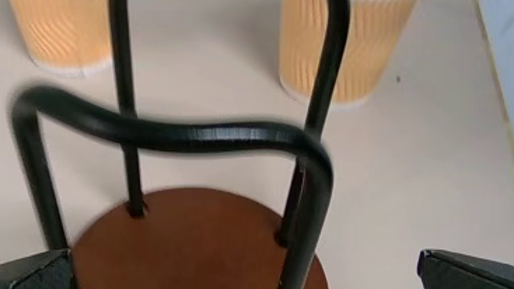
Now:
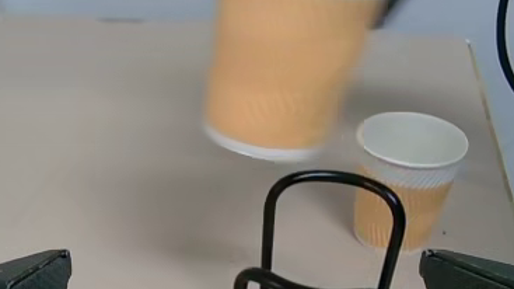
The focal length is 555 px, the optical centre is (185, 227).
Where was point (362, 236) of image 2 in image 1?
[288, 83]
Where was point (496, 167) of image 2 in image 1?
out of view
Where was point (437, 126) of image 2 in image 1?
out of view
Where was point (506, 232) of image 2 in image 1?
[479, 77]
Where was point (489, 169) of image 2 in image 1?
out of view
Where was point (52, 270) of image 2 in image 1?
on the gripper
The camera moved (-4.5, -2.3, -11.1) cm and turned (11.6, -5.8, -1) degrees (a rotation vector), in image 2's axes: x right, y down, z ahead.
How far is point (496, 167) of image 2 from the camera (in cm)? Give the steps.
In image 1: out of view, so can't triangulate
Depth ≈ 45.7 cm
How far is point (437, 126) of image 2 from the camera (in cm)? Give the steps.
In image 1: out of view, so can't triangulate
Depth ≈ 37.4 cm
